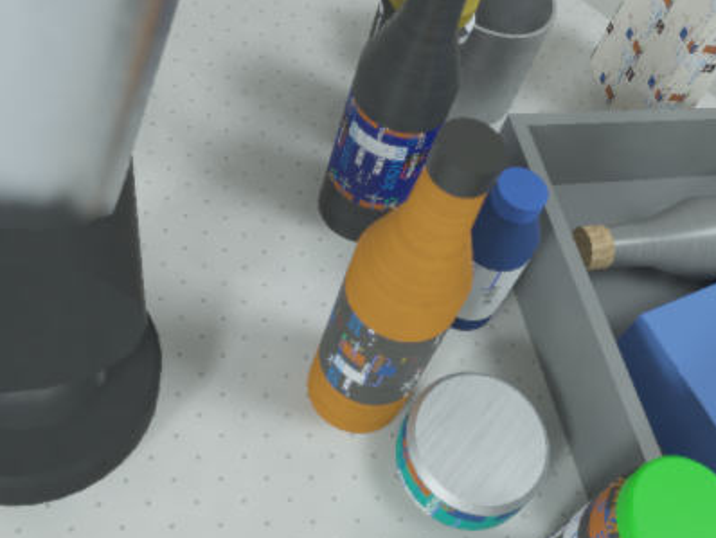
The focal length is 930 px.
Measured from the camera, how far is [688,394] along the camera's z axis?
0.547 meters

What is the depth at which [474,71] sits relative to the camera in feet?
2.138

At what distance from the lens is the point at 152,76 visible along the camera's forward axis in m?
0.308

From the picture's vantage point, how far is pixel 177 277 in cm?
58.3

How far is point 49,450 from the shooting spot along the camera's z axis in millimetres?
478

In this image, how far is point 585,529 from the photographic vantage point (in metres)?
0.439

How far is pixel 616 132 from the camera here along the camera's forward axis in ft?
2.106

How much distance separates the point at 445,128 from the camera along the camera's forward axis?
0.380 meters

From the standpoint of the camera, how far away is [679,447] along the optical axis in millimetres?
569
